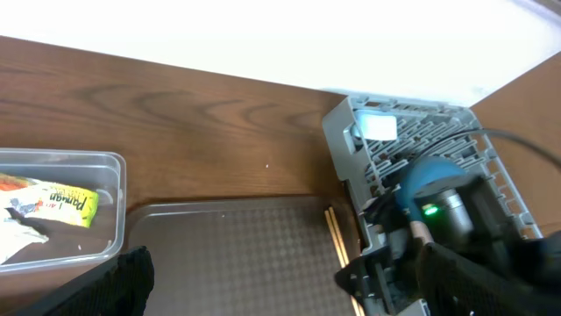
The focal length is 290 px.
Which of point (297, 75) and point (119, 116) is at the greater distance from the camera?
point (297, 75)
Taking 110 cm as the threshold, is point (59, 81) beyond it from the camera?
nope
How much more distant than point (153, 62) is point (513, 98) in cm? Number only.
27.2
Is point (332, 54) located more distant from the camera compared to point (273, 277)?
yep
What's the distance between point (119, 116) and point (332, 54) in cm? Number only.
44.8
